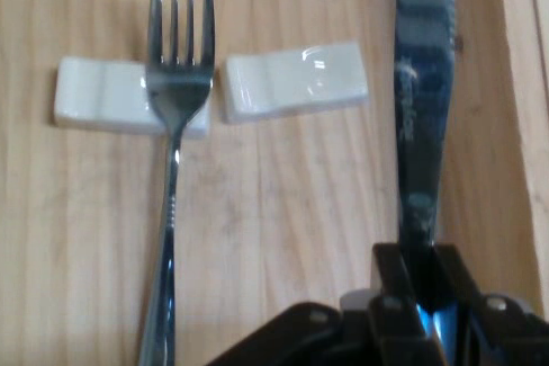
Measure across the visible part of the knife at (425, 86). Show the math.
Actual span ≈ 1.4 cm
Endpoints: (394, 85), (452, 87)
Span in the image = √((452 - 394)² + (87 - 85)²) = 58 px
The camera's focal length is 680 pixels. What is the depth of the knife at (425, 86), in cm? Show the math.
Depth = focal length · actual span / span in the image = 680 · 1.4 / 58 = 16.4 cm
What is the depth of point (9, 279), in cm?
33.3
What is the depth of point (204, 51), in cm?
34.5
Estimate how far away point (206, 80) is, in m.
0.343
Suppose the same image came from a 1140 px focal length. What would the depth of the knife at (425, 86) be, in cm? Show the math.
Depth = focal length · actual span / span in the image = 1140 · 1.4 / 58 = 27.5 cm
